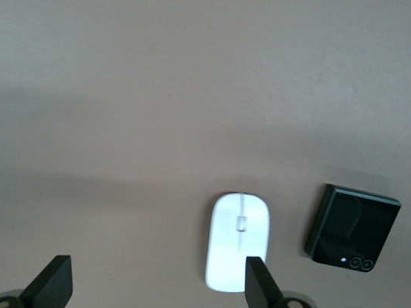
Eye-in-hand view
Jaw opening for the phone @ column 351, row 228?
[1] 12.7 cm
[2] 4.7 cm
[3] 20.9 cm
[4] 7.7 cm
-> 4
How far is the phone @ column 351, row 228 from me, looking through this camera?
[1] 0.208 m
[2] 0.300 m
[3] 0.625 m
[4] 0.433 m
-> 2
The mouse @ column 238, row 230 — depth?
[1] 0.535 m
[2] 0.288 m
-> 2
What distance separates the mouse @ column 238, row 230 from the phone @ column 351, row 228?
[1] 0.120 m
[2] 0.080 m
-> 1
